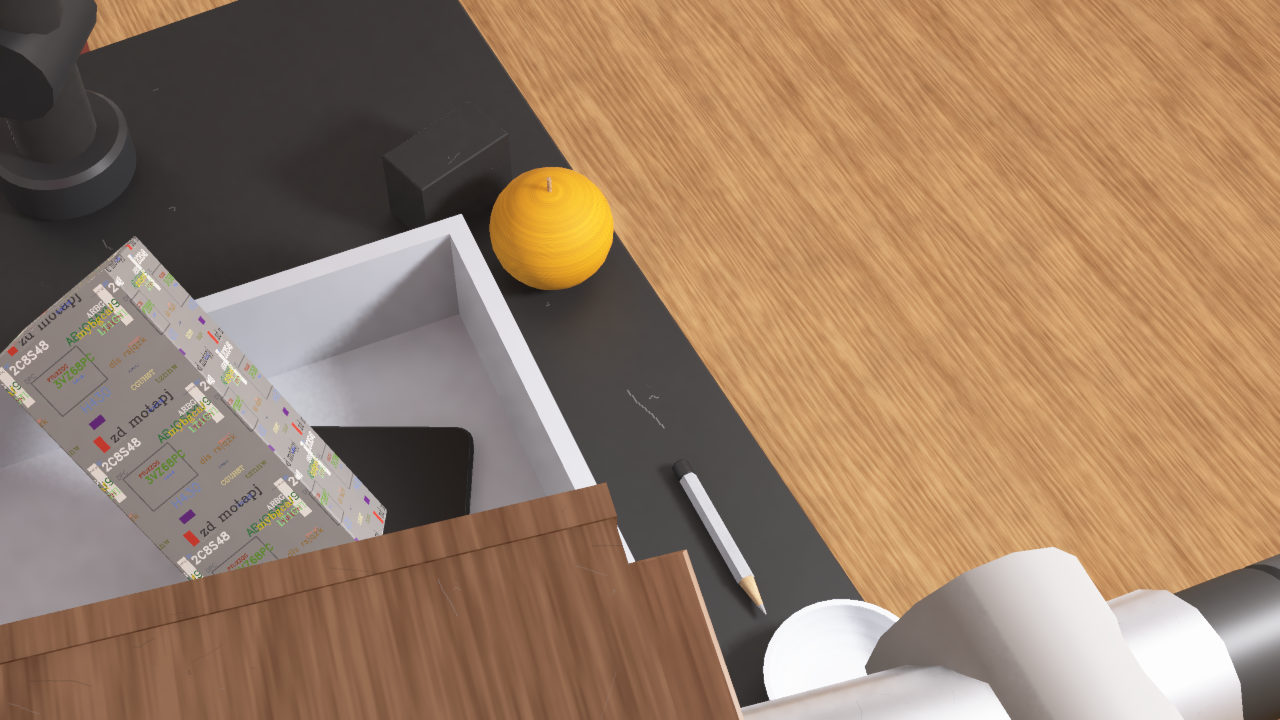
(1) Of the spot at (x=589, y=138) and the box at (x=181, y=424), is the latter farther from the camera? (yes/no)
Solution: No.
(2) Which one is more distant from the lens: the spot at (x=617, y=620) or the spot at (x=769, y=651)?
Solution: The spot at (x=769, y=651).
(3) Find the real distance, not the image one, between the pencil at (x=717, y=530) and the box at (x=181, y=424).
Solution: 28.9 cm.
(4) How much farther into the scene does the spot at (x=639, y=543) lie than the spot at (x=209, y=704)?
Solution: 72.4 cm.
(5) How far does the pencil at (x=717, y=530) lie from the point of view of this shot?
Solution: 102.9 cm.
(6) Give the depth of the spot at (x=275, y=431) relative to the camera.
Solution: 93.4 cm.
